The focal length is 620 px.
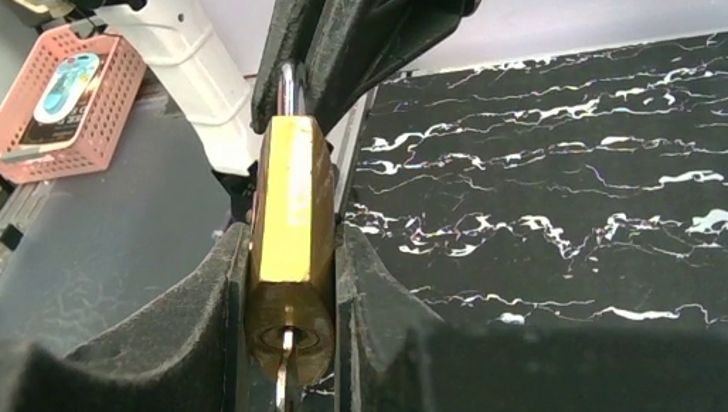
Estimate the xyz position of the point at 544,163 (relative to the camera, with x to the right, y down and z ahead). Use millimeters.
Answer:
(186, -45, 647)

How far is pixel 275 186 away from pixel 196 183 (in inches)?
28.80

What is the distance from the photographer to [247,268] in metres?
0.112

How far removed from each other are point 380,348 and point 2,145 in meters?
1.032

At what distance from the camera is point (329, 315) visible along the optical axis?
109 mm

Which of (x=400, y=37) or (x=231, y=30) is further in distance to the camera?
(x=231, y=30)

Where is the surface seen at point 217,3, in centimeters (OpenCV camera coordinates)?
(-20.6, -28.4, 83.4)

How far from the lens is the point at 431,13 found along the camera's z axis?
192 mm

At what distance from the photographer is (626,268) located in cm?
54.9

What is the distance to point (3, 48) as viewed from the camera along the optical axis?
7.967 feet

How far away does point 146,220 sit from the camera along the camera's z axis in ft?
2.631

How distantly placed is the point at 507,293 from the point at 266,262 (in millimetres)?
491

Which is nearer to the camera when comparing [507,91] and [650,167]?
[650,167]

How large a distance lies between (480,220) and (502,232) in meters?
0.027

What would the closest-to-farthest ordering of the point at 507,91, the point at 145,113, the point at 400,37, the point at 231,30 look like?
1. the point at 400,37
2. the point at 507,91
3. the point at 231,30
4. the point at 145,113

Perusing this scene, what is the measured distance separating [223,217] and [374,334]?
2.297 ft

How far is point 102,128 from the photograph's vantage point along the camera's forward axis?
2.972 ft

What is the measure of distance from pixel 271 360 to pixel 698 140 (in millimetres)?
605

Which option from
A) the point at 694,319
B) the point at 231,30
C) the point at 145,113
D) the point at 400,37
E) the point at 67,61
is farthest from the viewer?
the point at 67,61

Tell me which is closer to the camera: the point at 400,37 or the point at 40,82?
the point at 400,37

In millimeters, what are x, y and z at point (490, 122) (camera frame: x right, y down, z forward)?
(144, -96, 709)

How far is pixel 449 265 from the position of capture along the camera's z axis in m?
0.609

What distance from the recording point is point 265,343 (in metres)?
0.110
